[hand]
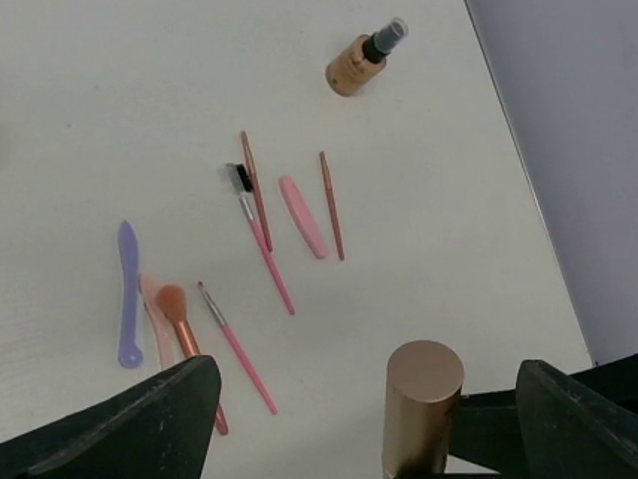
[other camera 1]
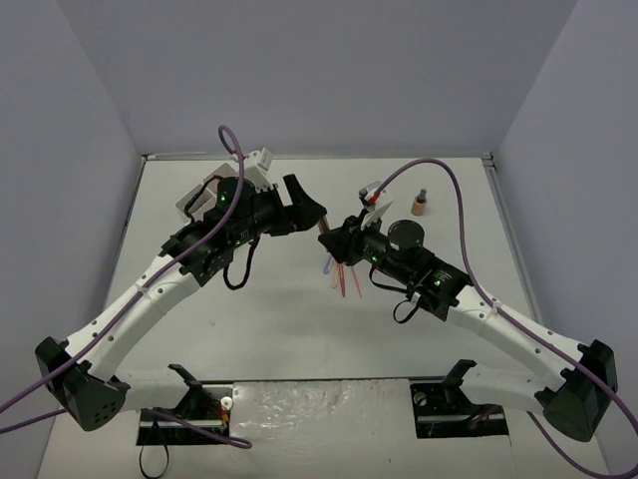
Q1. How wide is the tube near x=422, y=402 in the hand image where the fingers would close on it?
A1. 17 millimetres

